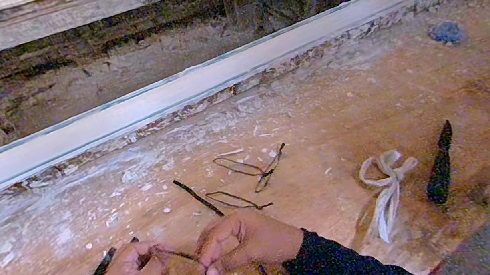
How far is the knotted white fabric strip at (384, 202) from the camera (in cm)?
48.5
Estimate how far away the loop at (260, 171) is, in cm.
57.1
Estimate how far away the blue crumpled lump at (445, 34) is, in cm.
77.8
